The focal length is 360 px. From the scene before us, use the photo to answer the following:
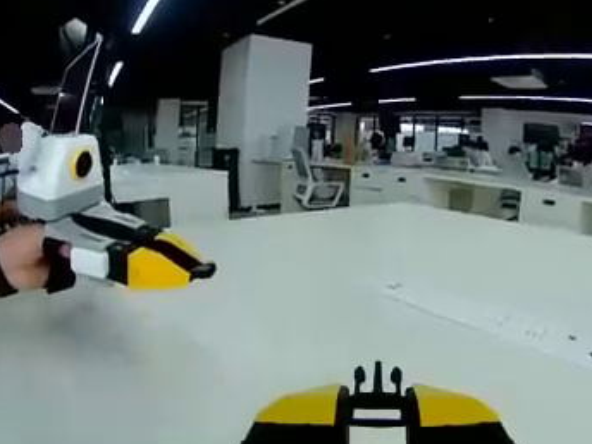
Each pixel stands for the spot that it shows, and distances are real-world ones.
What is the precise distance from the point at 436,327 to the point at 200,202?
202.8cm

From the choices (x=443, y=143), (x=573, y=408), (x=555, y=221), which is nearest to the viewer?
(x=573, y=408)

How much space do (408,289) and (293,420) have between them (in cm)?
31.9

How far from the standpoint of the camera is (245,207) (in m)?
5.004

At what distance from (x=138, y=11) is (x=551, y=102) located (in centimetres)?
584.1

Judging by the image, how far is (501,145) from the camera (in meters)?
4.354

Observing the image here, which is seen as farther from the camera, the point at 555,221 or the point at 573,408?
the point at 555,221

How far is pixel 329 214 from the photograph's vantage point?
877 millimetres

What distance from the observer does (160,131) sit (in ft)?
18.507

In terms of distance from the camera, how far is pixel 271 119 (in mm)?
4953

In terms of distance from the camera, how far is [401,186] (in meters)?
2.838

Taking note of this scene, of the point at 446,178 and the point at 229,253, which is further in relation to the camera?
the point at 446,178

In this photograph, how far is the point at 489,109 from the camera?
4428 mm

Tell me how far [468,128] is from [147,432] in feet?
17.406

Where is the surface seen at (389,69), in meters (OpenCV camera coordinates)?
(1.320, -2.314, 4.977)

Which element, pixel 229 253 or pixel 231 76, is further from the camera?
pixel 231 76

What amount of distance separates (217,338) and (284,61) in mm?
5246

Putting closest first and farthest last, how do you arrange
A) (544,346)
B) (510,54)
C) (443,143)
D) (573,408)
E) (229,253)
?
(573,408)
(544,346)
(229,253)
(510,54)
(443,143)

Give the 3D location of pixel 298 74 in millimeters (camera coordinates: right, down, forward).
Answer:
(-36, -2170, 5070)

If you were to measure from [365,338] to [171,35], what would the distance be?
5.630m

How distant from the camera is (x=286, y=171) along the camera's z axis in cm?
408.0

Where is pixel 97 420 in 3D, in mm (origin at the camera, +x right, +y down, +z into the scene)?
(-133, 119, 177)

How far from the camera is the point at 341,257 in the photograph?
51.9 cm
